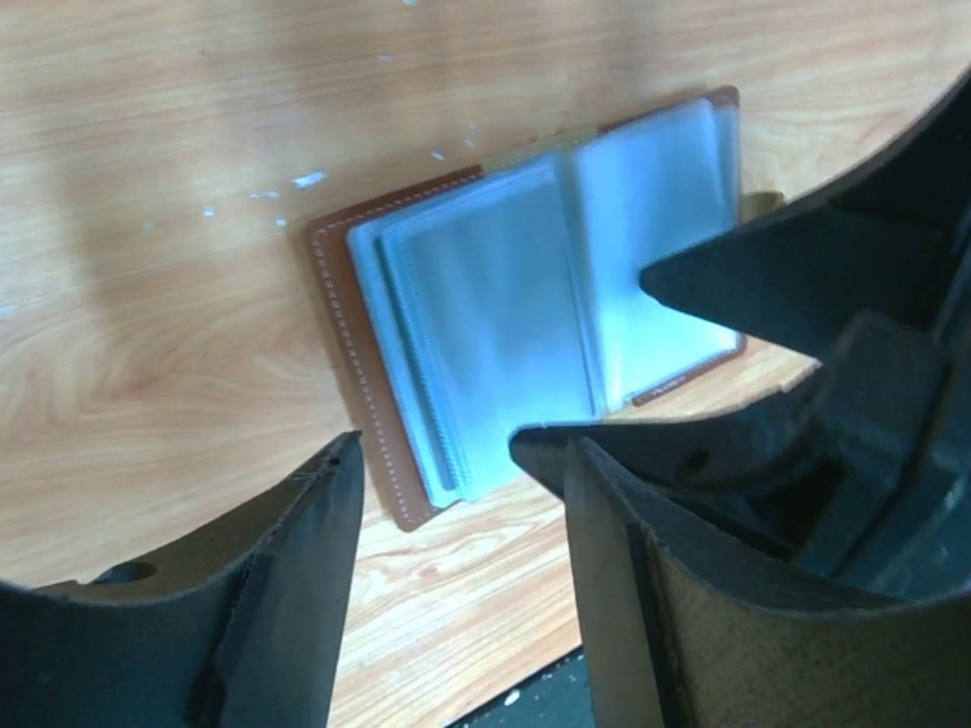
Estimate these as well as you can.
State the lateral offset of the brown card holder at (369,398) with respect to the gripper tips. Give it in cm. 2.7 left
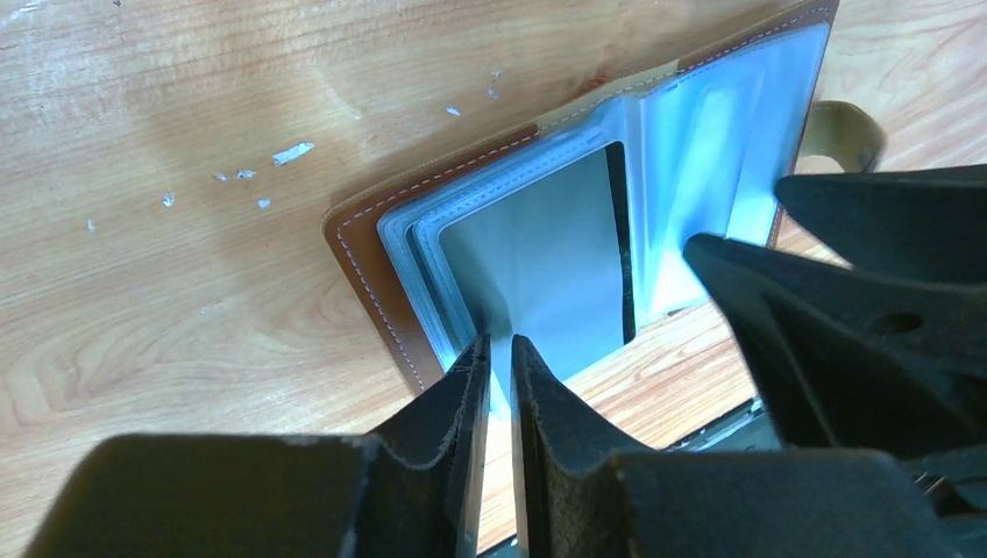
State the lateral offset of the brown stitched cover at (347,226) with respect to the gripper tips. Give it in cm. 3.6 left
